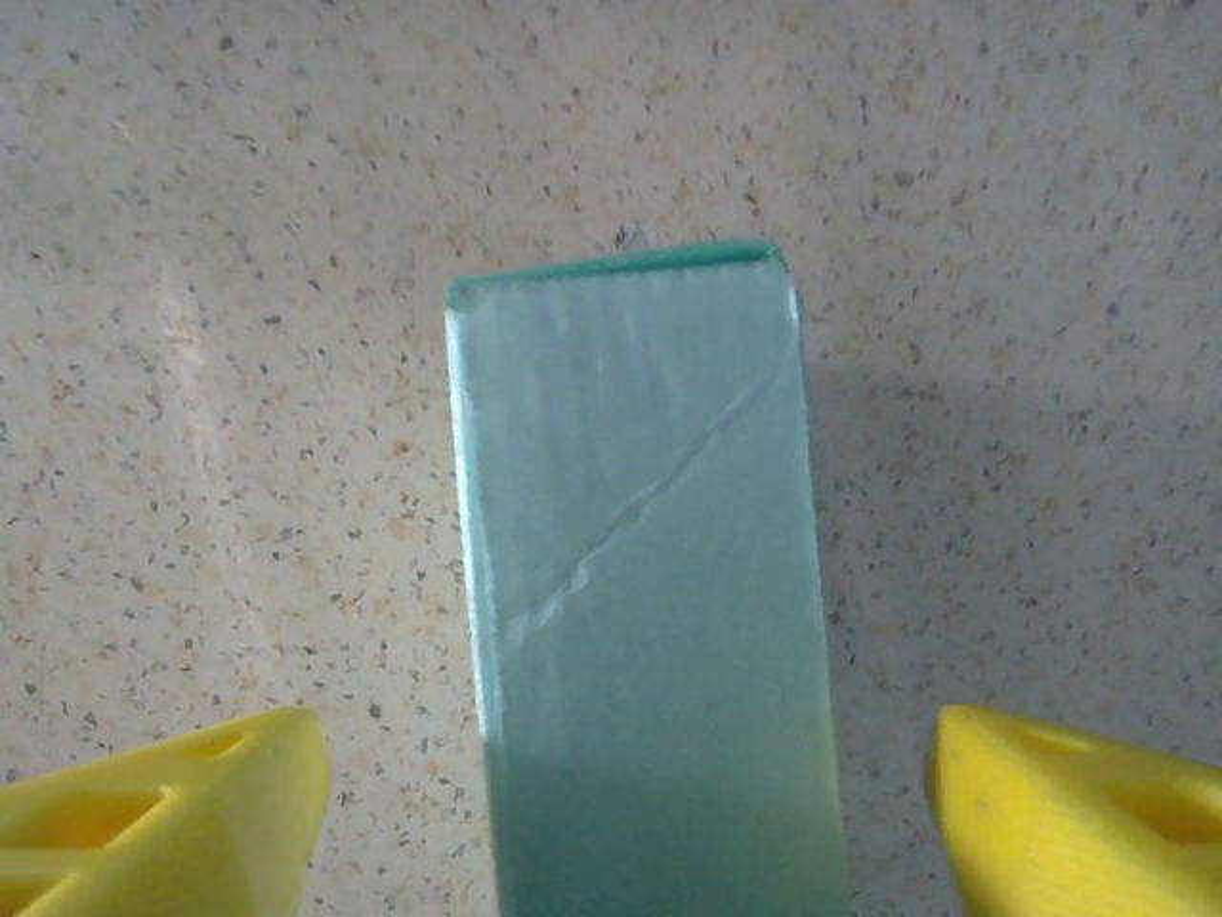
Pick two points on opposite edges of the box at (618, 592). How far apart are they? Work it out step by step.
True size ≈ 4.1 cm
Edge pixels: (469, 605), (819, 576)
Size in pixels = √((819 - 469)² + (605 - 576)²) = 351 px
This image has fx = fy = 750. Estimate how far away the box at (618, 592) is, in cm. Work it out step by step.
Depth = focal length × true size / size in pixels = 750 × 4.1 / 351 = 8.8 cm
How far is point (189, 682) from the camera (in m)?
0.193
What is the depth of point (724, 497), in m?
0.087
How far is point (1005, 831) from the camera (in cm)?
7.7
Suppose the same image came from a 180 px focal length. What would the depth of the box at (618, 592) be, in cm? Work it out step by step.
Depth = focal length × true size / size in pixels = 180 × 4.1 / 351 = 2.1 cm
